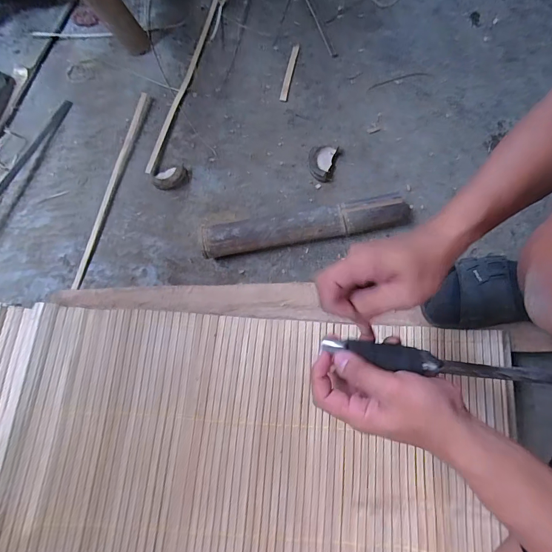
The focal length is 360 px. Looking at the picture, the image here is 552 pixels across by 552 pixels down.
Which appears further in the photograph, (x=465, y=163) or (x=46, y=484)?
(x=465, y=163)

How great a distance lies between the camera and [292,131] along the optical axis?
751mm

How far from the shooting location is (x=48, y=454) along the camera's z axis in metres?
0.63

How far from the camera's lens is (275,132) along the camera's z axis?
75.7 cm

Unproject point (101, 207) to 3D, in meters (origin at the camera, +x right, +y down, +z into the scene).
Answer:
(-0.344, -0.142, 0.781)

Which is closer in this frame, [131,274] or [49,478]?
[49,478]

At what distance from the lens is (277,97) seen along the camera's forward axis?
77.4cm

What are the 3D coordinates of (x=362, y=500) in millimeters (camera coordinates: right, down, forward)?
(136, 340, 548)

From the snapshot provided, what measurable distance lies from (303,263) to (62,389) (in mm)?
449

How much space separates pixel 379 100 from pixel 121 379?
72.4 cm

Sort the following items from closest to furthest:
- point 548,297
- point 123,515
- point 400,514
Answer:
point 548,297, point 400,514, point 123,515

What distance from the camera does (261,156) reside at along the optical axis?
744mm

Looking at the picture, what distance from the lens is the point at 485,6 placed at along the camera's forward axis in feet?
2.47

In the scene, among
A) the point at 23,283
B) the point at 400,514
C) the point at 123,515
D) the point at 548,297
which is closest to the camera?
the point at 548,297

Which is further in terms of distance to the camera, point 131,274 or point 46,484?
point 131,274

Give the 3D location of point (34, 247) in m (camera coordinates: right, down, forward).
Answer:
(-0.465, -0.060, 0.784)

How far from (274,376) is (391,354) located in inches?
11.81

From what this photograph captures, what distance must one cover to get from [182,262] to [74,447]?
1.116 feet

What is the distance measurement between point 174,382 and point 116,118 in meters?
0.57

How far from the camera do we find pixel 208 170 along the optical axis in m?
0.77

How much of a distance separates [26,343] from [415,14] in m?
1.04

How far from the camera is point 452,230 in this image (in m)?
0.30

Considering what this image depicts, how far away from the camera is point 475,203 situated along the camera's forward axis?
31.2cm
